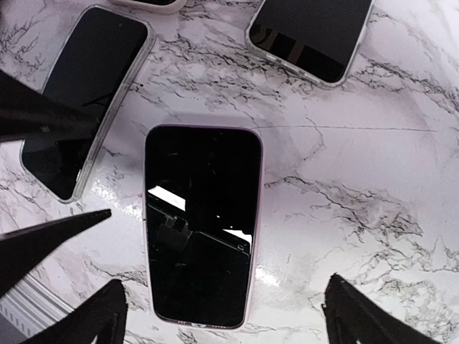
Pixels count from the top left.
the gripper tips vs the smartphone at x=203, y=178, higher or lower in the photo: lower
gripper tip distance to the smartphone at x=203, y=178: 7 cm
